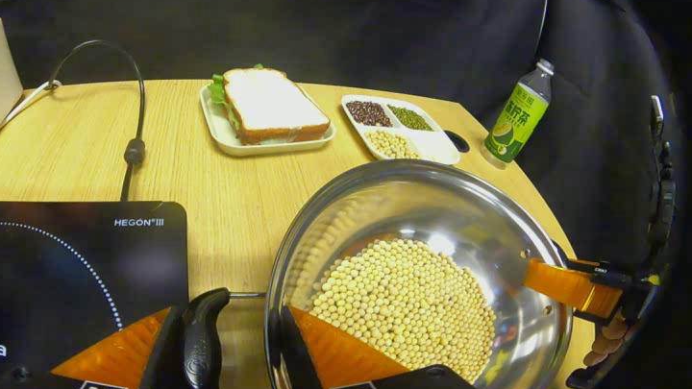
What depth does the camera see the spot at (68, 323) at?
approx. 9.3cm
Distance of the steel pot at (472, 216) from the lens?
approx. 28.5cm
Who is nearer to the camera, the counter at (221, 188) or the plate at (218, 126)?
the counter
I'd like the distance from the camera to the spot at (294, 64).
approx. 55.9cm
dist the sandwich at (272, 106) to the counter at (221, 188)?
approx. 13.3cm
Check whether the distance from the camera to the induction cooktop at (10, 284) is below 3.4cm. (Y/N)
N
